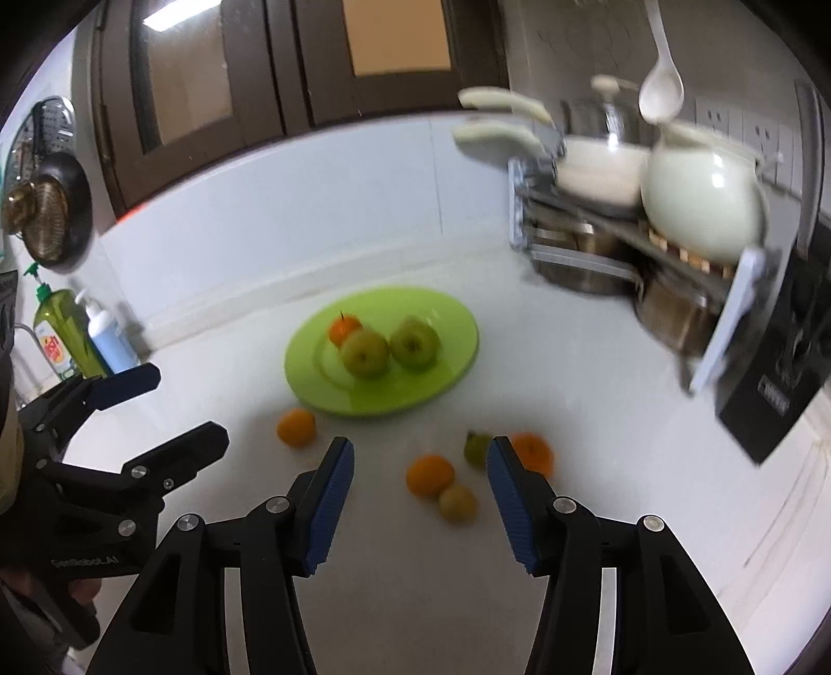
Looking at the green fruit at (364, 350), how wide is it? Measure in centimeters. Answer in a sentence.
The true width of the green fruit at (364, 350) is 4.8 cm.
What distance separates the green plate from the camera? Measure in centimeters. Answer in a sentence.
Along the camera's viewing axis, the green plate is 32.7 cm out.
distance camera the green fruit at (364, 350)
Measure in centimeters. Answer in a sentence.
The green fruit at (364, 350) is at a depth of 30.3 cm.
How far back from the lens is the orange fruit at (431, 474)? Measure in centimeters. Answer in a sentence.
The distance between the lens and the orange fruit at (431, 474) is 21.6 cm.
